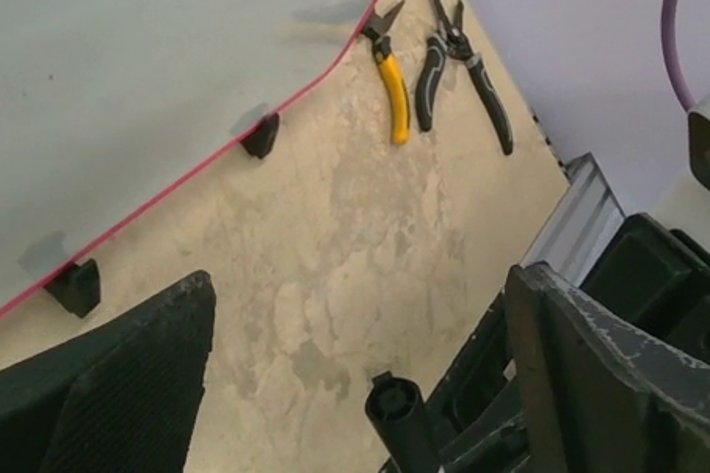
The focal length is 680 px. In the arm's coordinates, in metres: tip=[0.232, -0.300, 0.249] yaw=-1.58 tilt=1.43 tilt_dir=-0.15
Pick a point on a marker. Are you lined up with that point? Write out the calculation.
Marker: pixel (395, 409)
Where the gripper would land, going straight down: (16, 414)
Offset right in the picture ≈ 0.011 m
Offset up in the picture ≈ -0.026 m
Picture right, in the arm's axes = (cos(yaw), sin(yaw)) = (cos(-1.58), sin(-1.58)) = (-0.009, -1.000)
Picture up, in the arm's axes = (-sin(yaw), cos(yaw)) = (1.000, -0.009)
Move = offset right · picture right + offset up · picture up = 0.011 · (-0.009, -1.000) + (-0.026) · (1.000, -0.009) = (-0.026, -0.011) m
New position = tip + move = (0.232, -0.300) + (-0.026, -0.011) = (0.206, -0.311) m
Length of the move = √((-0.026)² + (-0.011)²) = 0.028 m
Lined up (within 0.02 m)? 0.028 ≥ 0.02, so no
